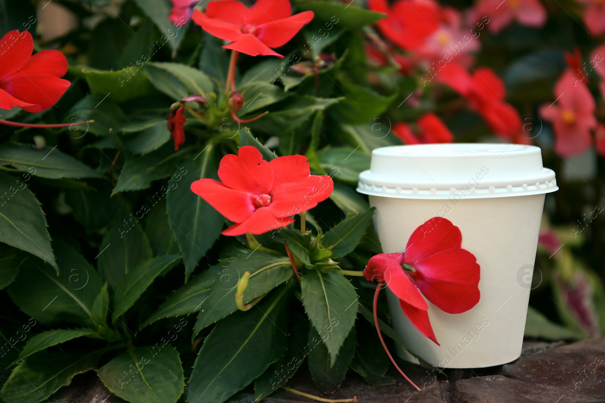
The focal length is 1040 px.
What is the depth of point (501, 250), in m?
0.44
